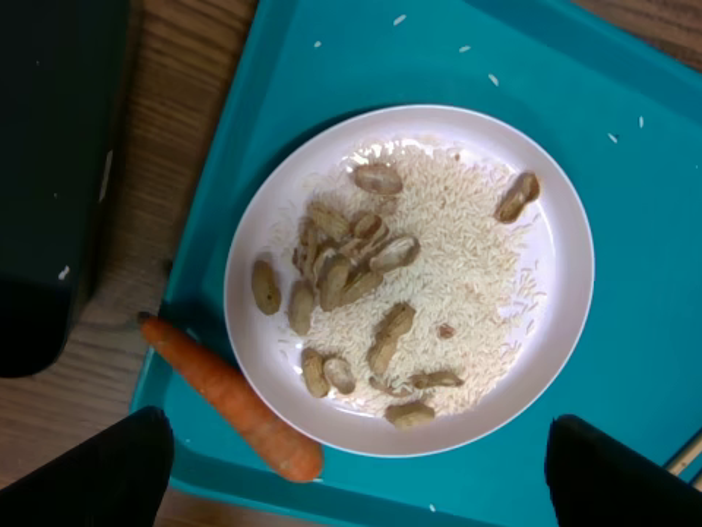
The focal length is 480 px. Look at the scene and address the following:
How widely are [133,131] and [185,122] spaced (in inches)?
0.93

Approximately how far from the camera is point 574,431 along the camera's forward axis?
0.084m

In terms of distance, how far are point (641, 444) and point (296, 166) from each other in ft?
0.938

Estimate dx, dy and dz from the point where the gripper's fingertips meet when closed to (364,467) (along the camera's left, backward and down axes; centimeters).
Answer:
(-0.7, -19.3, 9.0)

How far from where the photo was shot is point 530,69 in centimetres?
22.5

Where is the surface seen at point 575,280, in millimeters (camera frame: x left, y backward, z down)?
(-118, -246, 9)

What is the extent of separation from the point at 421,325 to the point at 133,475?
18.4cm

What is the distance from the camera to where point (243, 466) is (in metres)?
0.279

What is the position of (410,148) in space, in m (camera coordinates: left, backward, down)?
(-0.028, -0.225, -0.054)

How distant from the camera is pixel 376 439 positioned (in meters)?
0.264

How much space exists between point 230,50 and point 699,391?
34.1 centimetres

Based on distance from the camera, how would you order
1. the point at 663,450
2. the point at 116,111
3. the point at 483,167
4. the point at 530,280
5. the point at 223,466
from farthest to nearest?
1. the point at 663,450
2. the point at 223,466
3. the point at 530,280
4. the point at 483,167
5. the point at 116,111

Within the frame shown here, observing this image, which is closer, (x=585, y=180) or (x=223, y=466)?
(x=585, y=180)

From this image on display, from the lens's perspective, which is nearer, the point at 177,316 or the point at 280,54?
the point at 280,54

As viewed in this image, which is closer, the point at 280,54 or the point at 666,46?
the point at 280,54

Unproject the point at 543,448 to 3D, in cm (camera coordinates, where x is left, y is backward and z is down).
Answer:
(-12.3, -29.9, 11.8)

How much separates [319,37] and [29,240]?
166 mm

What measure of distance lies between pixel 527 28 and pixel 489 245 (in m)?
0.103

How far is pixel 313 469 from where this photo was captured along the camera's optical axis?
252 millimetres

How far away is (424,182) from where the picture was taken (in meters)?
0.230

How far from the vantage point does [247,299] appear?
0.234m

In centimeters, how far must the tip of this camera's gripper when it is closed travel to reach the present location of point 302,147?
14.3

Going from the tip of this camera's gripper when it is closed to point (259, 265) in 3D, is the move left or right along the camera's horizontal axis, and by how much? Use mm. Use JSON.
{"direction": "left", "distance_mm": 46}

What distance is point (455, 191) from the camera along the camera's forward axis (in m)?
0.233

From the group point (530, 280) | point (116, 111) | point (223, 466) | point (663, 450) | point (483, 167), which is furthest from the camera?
point (663, 450)

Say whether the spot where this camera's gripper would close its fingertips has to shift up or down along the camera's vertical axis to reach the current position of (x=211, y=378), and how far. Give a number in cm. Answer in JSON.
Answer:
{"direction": "down", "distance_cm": 2.1}

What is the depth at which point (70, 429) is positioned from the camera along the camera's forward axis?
0.862ft
